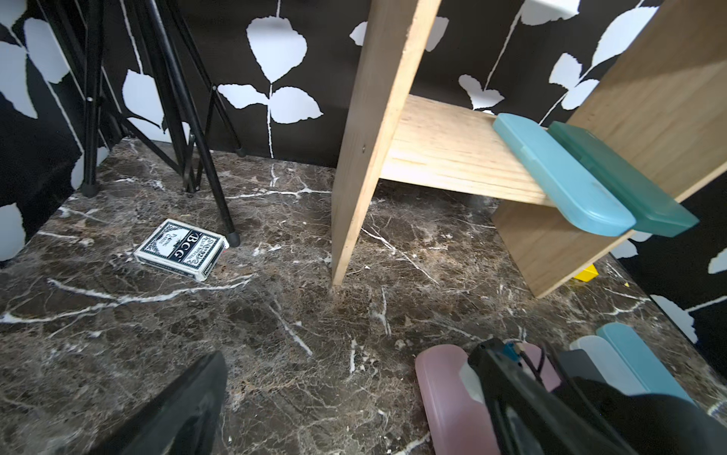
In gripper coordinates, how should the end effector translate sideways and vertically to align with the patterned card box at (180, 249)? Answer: left by 0.246 meters and down by 0.105 meters
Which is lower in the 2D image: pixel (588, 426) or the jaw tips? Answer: pixel (588, 426)
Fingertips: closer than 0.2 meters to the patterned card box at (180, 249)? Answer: no
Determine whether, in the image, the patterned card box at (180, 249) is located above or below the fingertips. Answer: above
